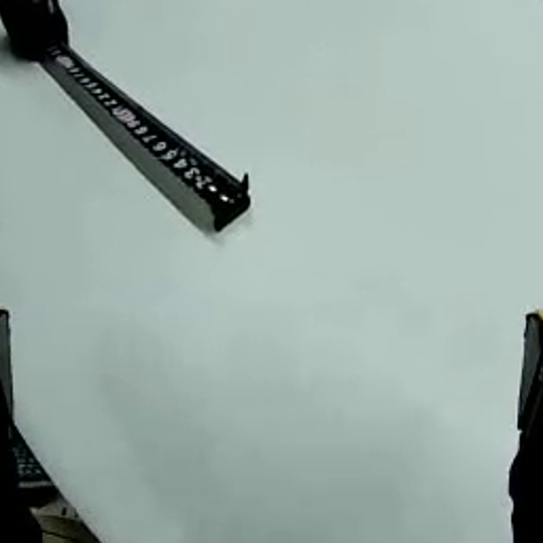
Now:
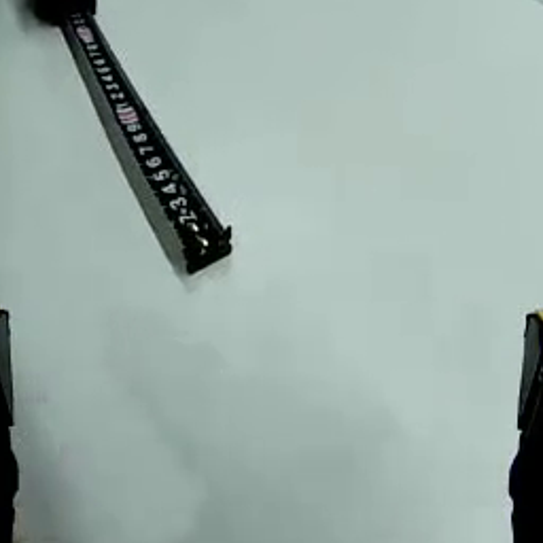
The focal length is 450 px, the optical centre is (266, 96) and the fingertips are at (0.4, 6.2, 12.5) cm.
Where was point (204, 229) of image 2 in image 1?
[222, 187]
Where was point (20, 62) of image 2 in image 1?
[5, 99]
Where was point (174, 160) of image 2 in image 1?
[179, 139]
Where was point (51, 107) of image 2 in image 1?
[45, 128]
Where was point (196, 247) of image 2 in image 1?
[219, 203]
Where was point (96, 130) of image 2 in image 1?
[95, 137]
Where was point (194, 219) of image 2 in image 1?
[210, 182]
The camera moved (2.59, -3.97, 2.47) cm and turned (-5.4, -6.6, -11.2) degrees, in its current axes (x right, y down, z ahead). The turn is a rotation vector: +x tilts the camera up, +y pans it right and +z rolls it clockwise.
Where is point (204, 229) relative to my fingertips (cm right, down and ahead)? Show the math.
Same point in image 1: (222, 187)
Lens distortion: small
With the camera's turn undone = (222, 187) rotated by (5.4, 6.6, 11.2) degrees = (262, 138)
Disparity in y = 138 - 229 = -91 px
Pixels from centre = 138 - 96 = 42 px
Depth = (focal length · move down - pixels from centre · move ahead) / disparity = (450 · (-3.97) - 42 · 2.47) / (-91) = (-1786.5 - 103.74) / (-91) = -1890.24 / (-91) = 20.8 cm
Right of the camera ≈ -3.0 cm
Down from the camera ≈ 6.4 cm
From the fingertips = (right, down, depth) - fingertips = (-3.0, 6.4, 20.8) - (0.4, 6.2, 12.5) = (-3.4, 0.2, 8.3) cm
Between the fingers? no
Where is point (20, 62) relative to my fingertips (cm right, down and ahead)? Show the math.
Same point in image 1: (5, 99)
Lens distortion: significant, but it mostly cancels in the depth
With the camera's turn undone = (5, 99) rotated by (5.4, 6.6, 11.2) degrees = (76, 14)
Disparity in x = 76 - 20 = 56 px
Pixels from centre = 76 - 266 = -190 px
Depth = (focal length · move right - pixels from centre · move ahead) / disparity = (450 · 2.59 - (-190) · 2.47) / 56 = (1165.5 - (-469.3)) / 56 = 1634.8 / 56 = 29.2 cm
Right of the camera ≈ -17.8 cm
Down from the camera ≈ -2.4 cm
From the fingertips = (right, down, depth) - fingertips = (-17.8, -2.4, 29.2) - (0.4, 6.2, 12.5) = (-18.2, -8.6, 16.7) cm
Between the fingers? no
